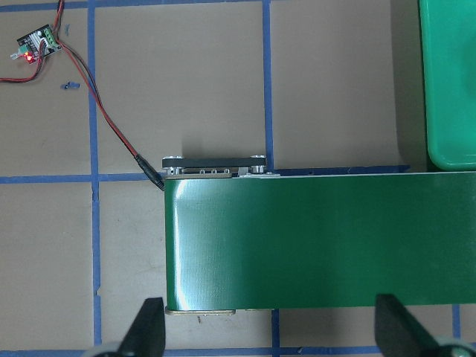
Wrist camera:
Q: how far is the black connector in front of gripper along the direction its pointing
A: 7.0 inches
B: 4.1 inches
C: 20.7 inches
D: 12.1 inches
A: D: 12.1 inches
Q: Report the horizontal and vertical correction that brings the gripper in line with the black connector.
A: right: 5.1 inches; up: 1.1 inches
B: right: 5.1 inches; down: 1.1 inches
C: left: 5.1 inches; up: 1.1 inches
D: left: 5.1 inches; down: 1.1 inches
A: C: left: 5.1 inches; up: 1.1 inches
